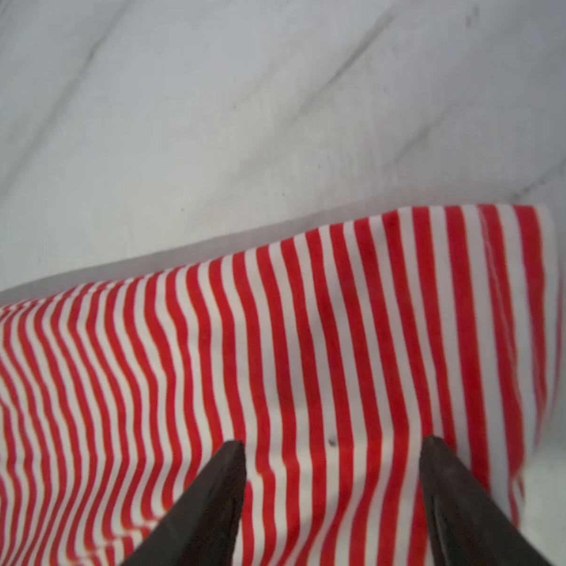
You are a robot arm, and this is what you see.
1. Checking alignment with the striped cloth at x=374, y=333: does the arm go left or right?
Right, I think.
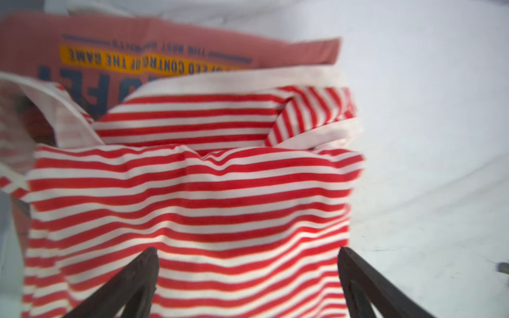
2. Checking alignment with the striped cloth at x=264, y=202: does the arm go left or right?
Right, I think.
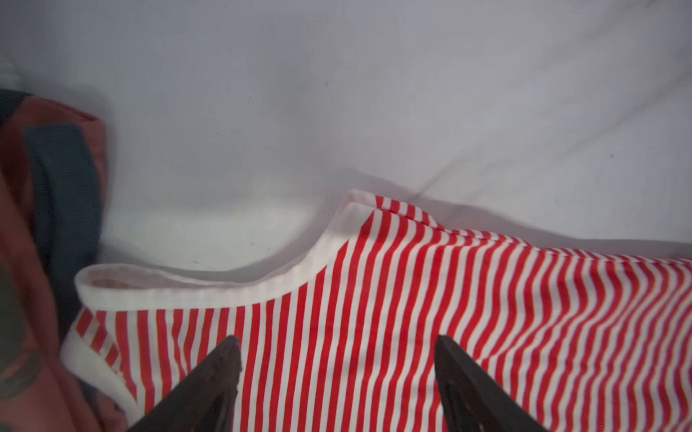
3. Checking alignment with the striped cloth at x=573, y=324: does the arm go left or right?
Right, I think.
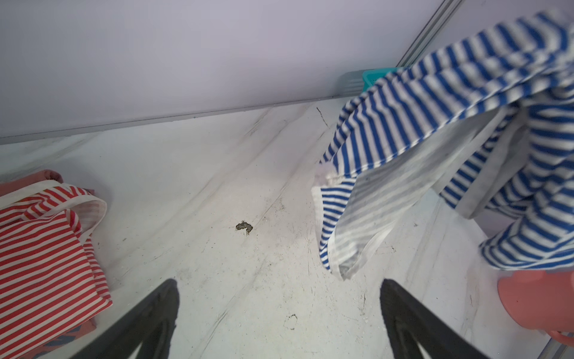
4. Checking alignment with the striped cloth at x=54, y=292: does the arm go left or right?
Left, I think.
